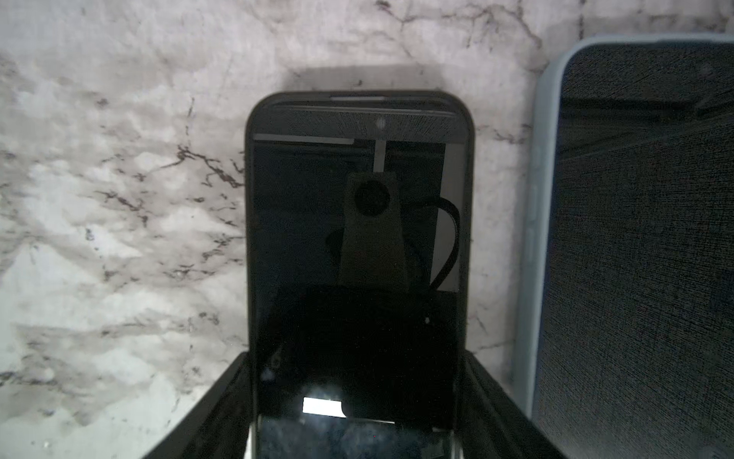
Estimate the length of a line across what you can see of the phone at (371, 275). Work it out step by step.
Real size ≈ 7.3 cm
Opposite edges: (248, 275), (467, 275)
Size in pixels = 467 - 248 = 219 px
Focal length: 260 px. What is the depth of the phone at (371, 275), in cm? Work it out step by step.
Distance = focal length * real size / size in pixels = 260 * 7.3 / 219 = 8.7 cm
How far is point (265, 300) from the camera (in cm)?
8.7
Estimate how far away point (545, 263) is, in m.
0.086
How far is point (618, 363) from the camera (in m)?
0.086
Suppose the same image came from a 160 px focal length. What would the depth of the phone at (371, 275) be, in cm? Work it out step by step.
Distance = focal length * real size / size in pixels = 160 * 7.3 / 219 = 5.3 cm
